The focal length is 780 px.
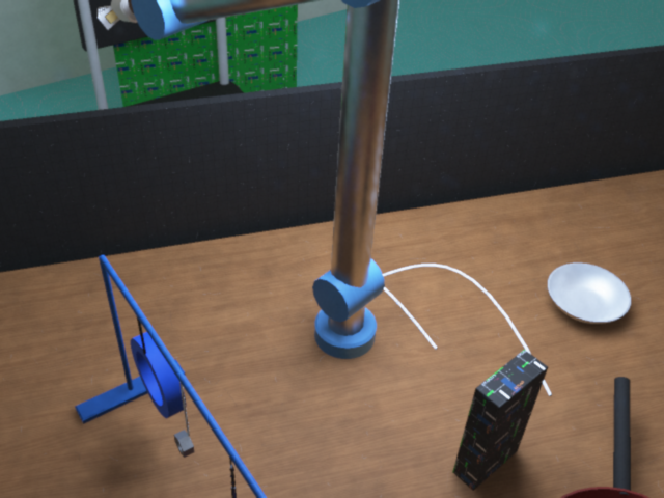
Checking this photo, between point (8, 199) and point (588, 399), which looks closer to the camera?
point (588, 399)

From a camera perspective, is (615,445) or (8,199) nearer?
(615,445)

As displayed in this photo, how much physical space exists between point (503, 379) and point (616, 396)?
244 mm

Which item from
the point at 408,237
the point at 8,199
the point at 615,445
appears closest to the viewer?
the point at 615,445

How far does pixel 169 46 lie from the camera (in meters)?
2.290

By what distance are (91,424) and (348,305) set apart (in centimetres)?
40.3

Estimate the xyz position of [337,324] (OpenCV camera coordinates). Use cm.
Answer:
(0.9, 11.5, 118.5)

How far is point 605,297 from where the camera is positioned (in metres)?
1.323

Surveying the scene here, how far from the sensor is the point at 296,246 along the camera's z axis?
4.573 ft

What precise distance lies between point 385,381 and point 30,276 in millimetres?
625

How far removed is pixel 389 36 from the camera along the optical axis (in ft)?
2.836

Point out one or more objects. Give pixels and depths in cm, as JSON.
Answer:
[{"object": "box", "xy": [498, 418], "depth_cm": 94.5}, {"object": "nut", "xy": [184, 443], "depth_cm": 90.5}]

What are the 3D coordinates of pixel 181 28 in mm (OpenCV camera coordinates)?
(-205, -299, 1054)

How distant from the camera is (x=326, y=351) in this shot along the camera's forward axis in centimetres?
120.8

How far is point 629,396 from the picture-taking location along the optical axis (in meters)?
1.096

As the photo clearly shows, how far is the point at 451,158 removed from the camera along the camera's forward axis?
4.789ft

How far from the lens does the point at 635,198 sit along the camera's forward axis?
1.535 meters

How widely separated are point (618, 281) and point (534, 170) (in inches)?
12.59
